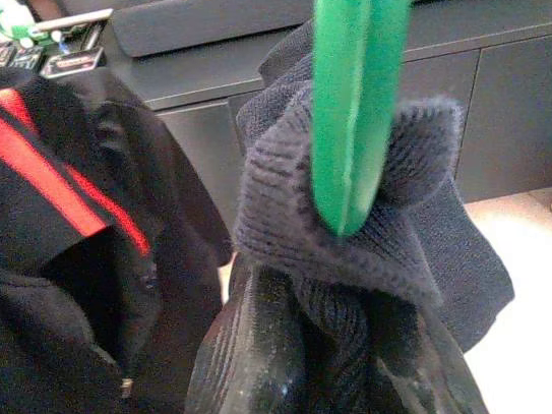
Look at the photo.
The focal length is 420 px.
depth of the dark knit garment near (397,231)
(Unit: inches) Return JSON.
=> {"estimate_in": 2.6}
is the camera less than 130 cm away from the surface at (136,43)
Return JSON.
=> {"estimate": true}
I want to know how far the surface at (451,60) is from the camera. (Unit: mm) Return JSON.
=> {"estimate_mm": 591}
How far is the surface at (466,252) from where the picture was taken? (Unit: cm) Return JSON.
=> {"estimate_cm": 10.8}
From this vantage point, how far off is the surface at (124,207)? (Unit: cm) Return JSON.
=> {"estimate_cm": 24.9}
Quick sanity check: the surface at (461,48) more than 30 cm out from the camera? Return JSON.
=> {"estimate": true}
